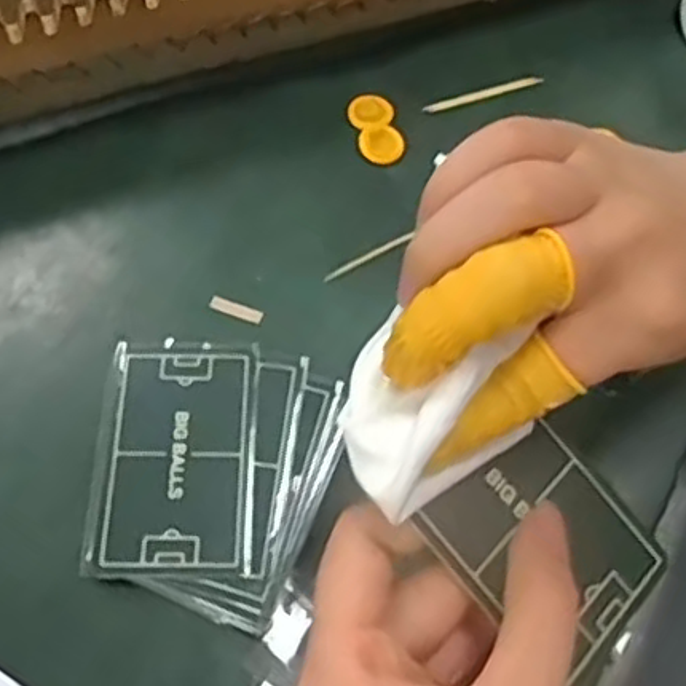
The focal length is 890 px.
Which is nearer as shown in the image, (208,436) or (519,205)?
(519,205)

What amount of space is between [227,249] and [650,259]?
202 mm

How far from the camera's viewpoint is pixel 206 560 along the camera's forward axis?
1.058 ft

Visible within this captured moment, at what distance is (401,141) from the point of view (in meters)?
0.409

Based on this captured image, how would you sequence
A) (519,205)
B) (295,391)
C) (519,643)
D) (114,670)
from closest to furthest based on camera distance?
1. (519,205)
2. (519,643)
3. (114,670)
4. (295,391)

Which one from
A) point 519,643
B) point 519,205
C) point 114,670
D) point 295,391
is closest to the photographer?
point 519,205

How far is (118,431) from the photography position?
0.340 metres

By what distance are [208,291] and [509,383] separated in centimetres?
17.4

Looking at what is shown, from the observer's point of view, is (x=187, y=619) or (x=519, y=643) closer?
(x=519, y=643)

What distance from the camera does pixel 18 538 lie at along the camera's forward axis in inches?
12.85

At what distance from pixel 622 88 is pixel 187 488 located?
0.950ft

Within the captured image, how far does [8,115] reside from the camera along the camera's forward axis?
0.375 m

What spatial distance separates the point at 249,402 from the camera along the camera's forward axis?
34.6 cm

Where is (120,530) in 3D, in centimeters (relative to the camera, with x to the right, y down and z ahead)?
(-7.9, 6.5, 32.5)

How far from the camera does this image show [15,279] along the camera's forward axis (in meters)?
0.369

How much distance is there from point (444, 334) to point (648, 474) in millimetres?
229

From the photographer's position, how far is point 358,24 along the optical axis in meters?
0.404

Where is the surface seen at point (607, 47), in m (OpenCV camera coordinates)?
(0.136, -0.153, 0.442)

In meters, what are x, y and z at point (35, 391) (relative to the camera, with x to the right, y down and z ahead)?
(-0.119, 0.018, 0.348)

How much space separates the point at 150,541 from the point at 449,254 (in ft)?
0.551

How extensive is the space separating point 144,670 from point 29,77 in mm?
236

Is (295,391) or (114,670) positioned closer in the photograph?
(114,670)

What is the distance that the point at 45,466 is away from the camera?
33.6 cm
